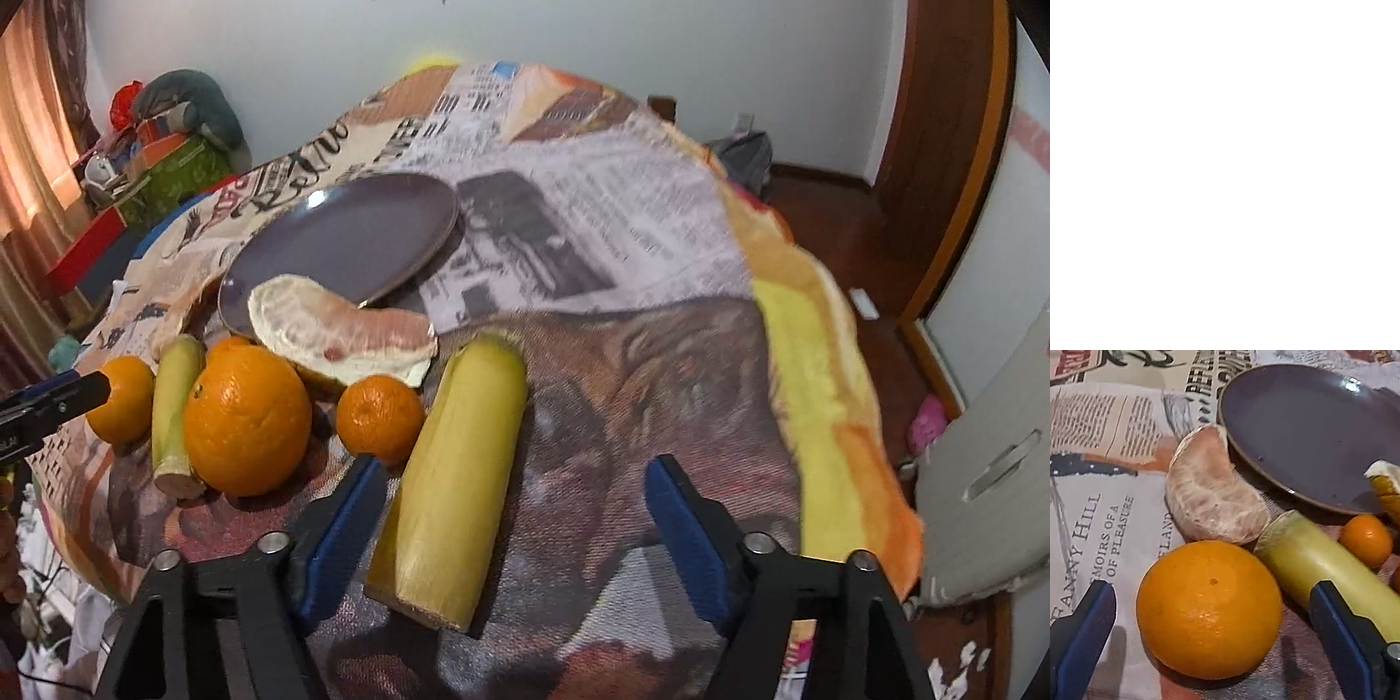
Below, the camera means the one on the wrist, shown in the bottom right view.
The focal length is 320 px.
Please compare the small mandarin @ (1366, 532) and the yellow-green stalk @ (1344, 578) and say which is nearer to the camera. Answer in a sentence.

Between the yellow-green stalk @ (1344, 578) and the small mandarin @ (1366, 532), the nearer to the camera turns out to be the yellow-green stalk.

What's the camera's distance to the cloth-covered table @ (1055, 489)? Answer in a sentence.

The camera sees the cloth-covered table @ (1055, 489) at a depth of 185 mm.

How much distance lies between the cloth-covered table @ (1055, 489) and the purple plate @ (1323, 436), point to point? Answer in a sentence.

From the cloth-covered table @ (1055, 489) to the purple plate @ (1323, 436) it is 216 mm.

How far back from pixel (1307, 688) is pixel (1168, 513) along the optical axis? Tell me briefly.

Relative to pixel (1307, 688), pixel (1168, 513) is further back by 54 mm.

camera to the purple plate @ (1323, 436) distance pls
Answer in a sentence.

The distance from the camera to the purple plate @ (1323, 436) is 264 mm.

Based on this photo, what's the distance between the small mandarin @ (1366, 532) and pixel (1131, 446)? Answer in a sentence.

A string stretched from the small mandarin @ (1366, 532) to pixel (1131, 446) would measure 172 mm.

